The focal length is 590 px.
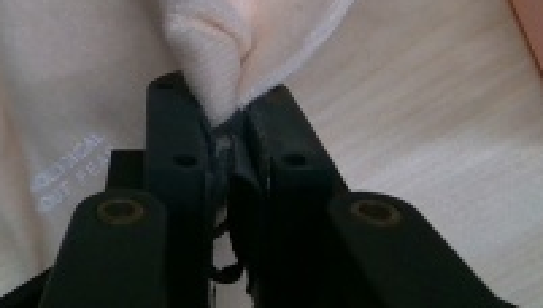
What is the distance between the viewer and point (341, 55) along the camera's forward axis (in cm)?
16.2

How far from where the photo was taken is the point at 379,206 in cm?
8.0

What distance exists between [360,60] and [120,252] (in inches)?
4.41

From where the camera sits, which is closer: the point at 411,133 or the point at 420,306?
the point at 420,306

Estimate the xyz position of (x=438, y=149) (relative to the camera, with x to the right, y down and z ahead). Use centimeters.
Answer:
(4.4, -0.2, 17.1)

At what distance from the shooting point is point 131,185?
0.08 meters

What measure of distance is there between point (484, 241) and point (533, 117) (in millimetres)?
37

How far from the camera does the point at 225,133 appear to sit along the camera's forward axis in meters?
0.09

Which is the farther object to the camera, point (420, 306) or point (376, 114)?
point (376, 114)

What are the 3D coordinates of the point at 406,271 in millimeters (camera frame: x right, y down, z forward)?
(14, 12, 68)

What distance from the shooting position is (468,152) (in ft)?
0.57

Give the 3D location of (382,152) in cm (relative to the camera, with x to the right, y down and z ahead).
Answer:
(2.9, -0.1, 16.7)

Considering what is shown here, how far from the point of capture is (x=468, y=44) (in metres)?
0.17

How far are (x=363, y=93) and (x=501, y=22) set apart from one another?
0.147 feet

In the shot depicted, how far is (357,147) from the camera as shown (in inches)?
6.49

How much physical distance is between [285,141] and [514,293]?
0.391 feet

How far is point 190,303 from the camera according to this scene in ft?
0.27

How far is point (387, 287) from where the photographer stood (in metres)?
0.07

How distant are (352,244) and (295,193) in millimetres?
12

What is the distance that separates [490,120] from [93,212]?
0.435ft
